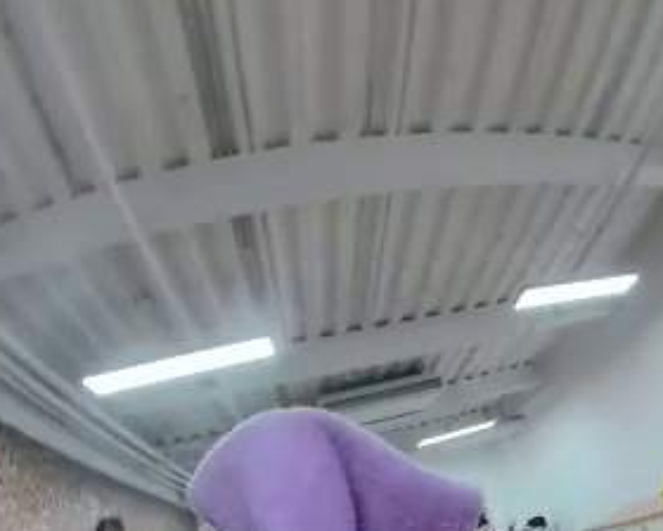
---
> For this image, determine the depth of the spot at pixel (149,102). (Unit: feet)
4.9
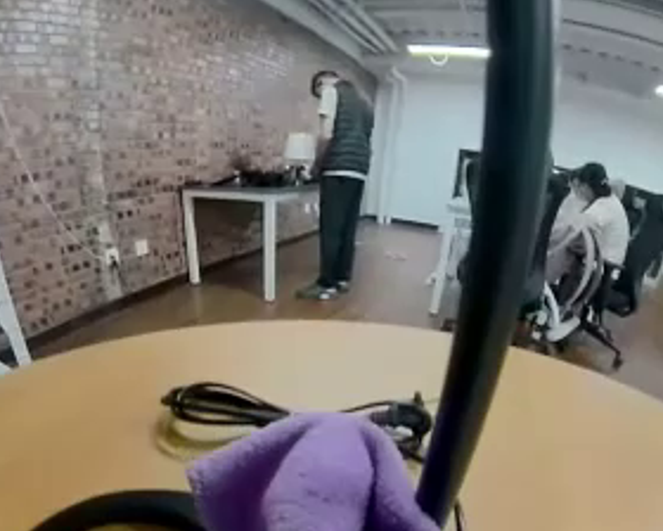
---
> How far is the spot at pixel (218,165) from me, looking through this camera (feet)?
9.3
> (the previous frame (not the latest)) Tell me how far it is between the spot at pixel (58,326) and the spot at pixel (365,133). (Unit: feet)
7.8
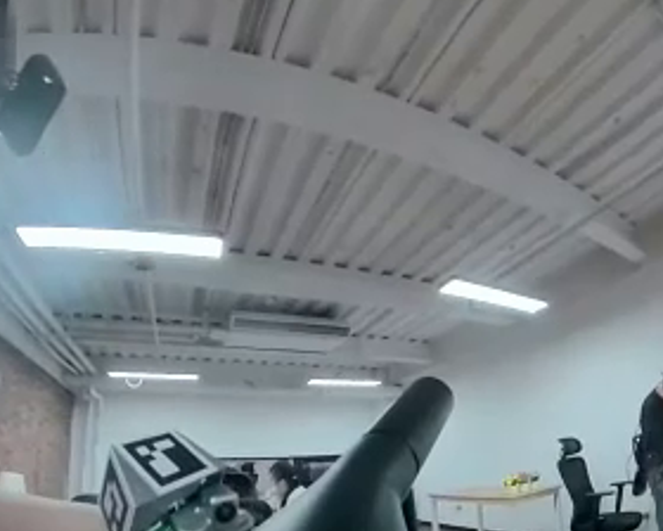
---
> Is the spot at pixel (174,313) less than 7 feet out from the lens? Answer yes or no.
No.
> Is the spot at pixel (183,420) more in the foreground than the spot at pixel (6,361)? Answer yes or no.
No.
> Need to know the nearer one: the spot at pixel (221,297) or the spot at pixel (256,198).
spot at pixel (256,198)
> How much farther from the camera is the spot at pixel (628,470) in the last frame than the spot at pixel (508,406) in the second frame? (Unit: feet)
6.5
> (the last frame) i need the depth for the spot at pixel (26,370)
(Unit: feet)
10.0
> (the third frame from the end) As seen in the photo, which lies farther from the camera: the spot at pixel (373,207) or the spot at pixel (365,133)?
spot at pixel (373,207)
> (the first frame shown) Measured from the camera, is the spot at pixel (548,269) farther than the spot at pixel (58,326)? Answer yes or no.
Yes.
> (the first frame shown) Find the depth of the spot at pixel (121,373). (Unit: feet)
5.8
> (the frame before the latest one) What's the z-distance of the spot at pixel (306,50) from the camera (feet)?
12.1
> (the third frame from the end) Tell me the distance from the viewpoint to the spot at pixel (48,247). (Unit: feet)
5.0
